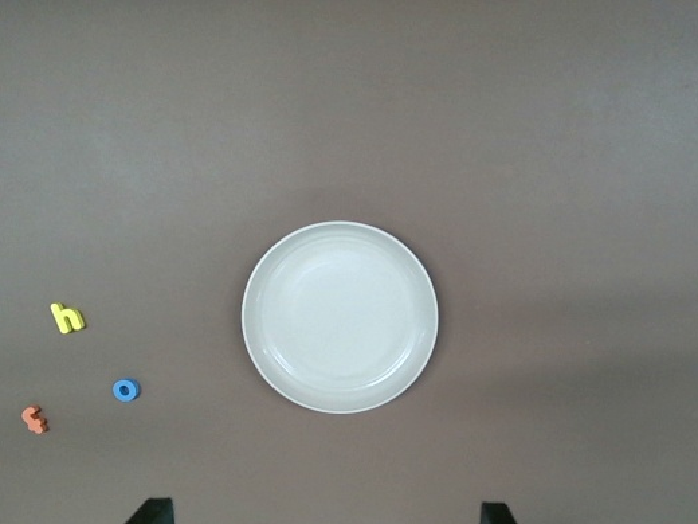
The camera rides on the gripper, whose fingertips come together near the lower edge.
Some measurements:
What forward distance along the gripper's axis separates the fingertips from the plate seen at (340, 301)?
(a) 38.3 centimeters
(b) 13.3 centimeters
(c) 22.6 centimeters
(a) 38.3 centimeters
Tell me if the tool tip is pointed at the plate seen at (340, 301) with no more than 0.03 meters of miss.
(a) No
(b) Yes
(a) No
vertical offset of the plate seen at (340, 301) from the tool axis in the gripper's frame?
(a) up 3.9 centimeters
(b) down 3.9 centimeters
(a) up 3.9 centimeters
